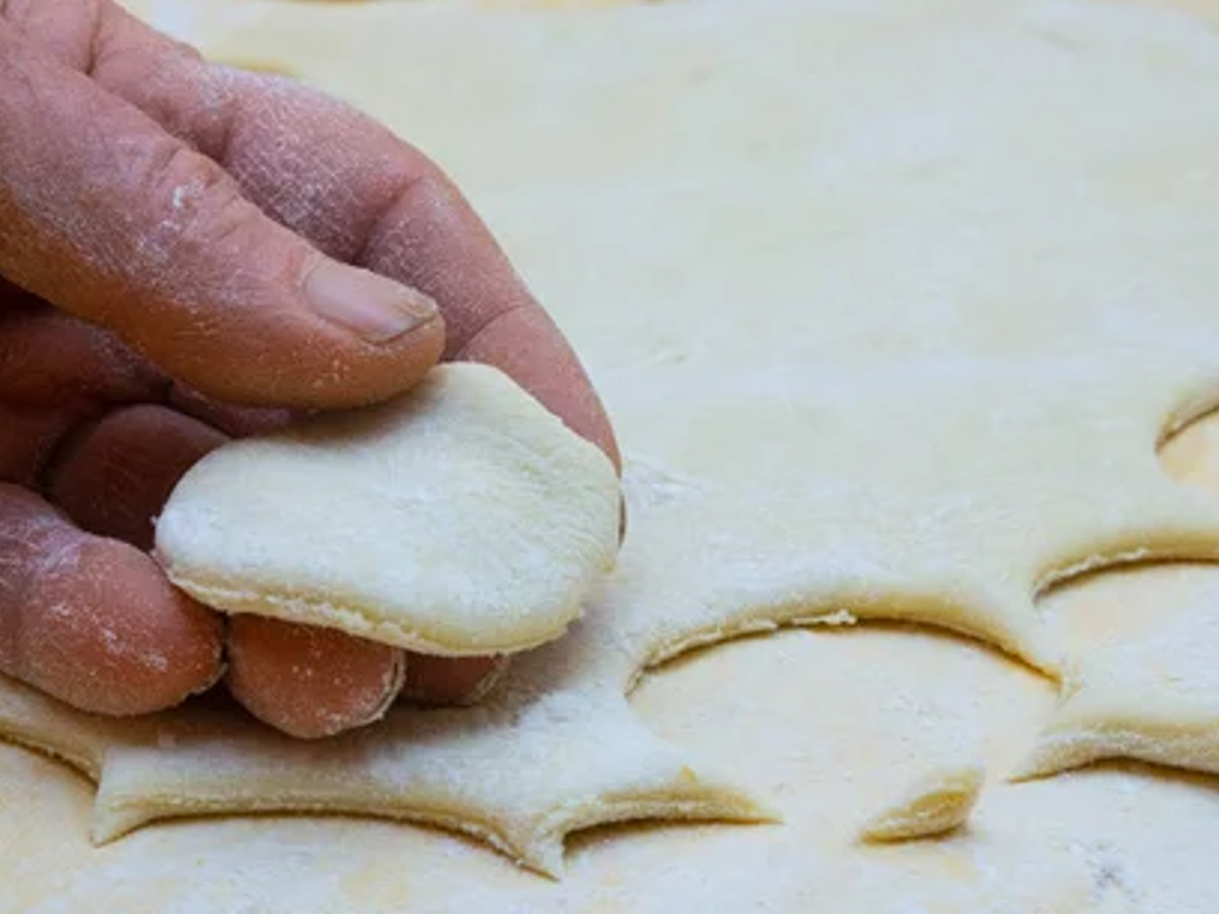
[request] Figure out the length of the dough disc held in hand at (407, 521). (Unit: cm)
[reply] 5.2
[request] Let me know the depth of the dough disc held in hand at (407, 521). (Unit: cm)
[reply] 38.4
